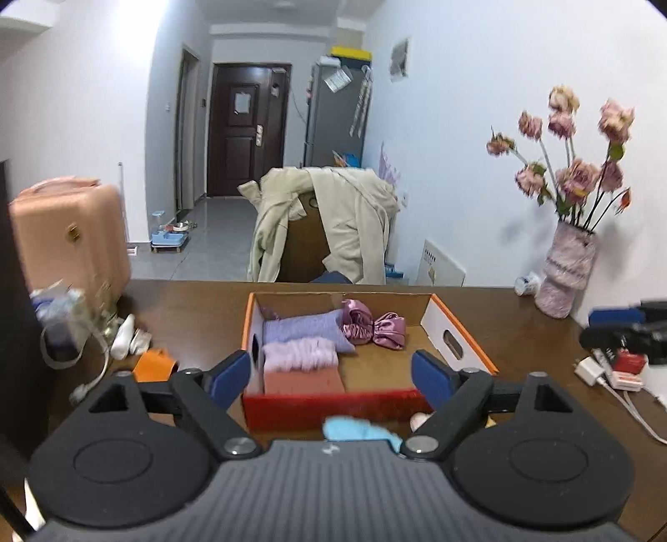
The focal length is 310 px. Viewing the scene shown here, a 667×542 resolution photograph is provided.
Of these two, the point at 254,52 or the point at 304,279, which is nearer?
the point at 304,279

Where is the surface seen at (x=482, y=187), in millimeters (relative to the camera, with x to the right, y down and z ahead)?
(609, -369, 1124)

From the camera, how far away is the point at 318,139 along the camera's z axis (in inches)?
110.18

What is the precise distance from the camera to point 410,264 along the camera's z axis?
1833 millimetres

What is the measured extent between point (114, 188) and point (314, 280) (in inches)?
29.34

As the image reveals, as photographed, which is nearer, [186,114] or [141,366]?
[141,366]

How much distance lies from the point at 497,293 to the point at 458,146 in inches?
33.33

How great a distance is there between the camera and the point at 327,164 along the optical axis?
2919 millimetres

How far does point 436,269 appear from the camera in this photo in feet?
4.91

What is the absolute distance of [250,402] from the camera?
304 mm

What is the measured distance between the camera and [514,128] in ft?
2.91

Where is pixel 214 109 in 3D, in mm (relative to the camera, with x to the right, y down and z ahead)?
(-1745, -2507, 3879)

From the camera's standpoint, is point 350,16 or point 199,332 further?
point 350,16

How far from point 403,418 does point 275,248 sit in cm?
86.8

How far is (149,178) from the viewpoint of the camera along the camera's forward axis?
2342 mm

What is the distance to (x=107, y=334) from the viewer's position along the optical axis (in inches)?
16.22

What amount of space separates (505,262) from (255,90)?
169.42 inches

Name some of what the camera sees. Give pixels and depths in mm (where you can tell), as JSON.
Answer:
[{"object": "lilac folded cloth", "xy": [304, 327], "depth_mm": 488}, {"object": "fluffy pink cloth", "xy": [298, 355], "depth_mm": 414}, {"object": "salmon cloth", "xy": [304, 382], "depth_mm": 383}, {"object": "cardboard box", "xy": [463, 329]}, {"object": "beige coat", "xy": [334, 217], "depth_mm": 1151}]
